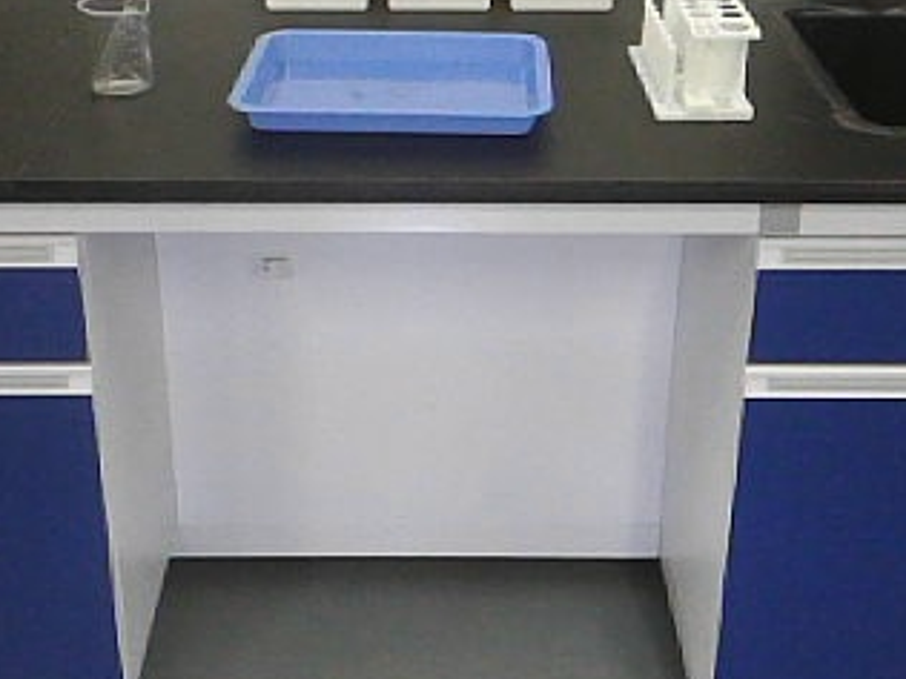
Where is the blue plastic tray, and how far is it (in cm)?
(414, 73), 160.0 cm
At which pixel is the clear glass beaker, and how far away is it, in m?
(118, 18), 1.490 m
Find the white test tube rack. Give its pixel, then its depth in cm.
(692, 58), 146.1 cm
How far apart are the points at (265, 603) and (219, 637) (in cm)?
8.7
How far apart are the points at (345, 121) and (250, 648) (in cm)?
80.2
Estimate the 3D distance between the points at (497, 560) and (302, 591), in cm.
27.6
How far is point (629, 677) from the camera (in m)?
1.83
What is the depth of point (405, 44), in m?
1.62
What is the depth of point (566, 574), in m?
1.97
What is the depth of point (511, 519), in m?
1.93
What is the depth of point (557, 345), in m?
1.81
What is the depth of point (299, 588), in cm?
197.8
